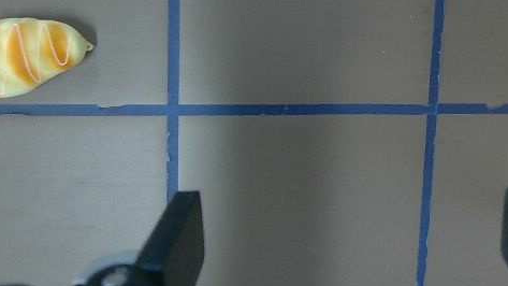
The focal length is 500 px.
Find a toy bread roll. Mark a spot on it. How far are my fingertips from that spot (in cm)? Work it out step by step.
Where the fingertips would meet: at (352, 204), depth ≈ 15.9 cm
Toy bread roll: at (12, 56), depth ≈ 38.1 cm
Ahead = object depth − fingertip depth = 38.1 − 15.9 = 22.2 cm
Right of the fingertips ≈ -24.2 cm
Down from the fingertips ≈ -5.8 cm
Straight-line distance = √(ahead² + right² + down²) = √(22.2² + (-24.2)² + (-5.8)²) = 33.3 cm
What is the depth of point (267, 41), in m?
0.442
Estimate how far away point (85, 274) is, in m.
0.449
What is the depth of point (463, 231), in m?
0.492
